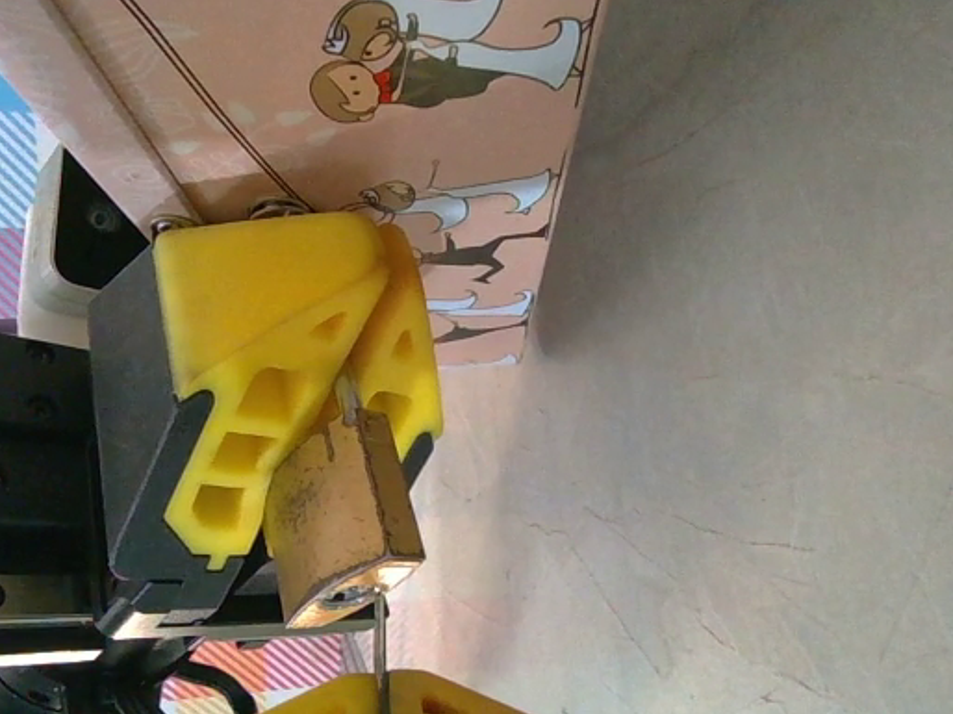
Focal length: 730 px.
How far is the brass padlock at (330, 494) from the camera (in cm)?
11.7
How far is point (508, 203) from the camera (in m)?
0.14
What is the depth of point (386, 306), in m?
0.12
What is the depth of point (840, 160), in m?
0.13
